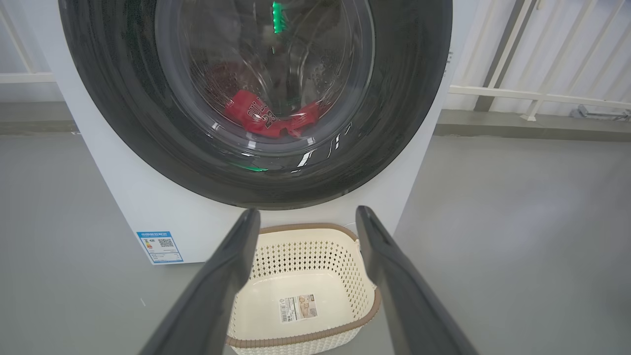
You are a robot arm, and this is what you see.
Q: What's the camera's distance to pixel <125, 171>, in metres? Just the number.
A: 0.398
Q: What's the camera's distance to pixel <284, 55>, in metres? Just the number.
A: 0.381
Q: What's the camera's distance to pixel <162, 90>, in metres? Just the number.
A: 0.338
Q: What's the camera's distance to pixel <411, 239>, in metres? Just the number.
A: 0.743
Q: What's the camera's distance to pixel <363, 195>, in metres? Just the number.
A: 0.476
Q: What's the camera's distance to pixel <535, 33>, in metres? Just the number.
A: 1.153
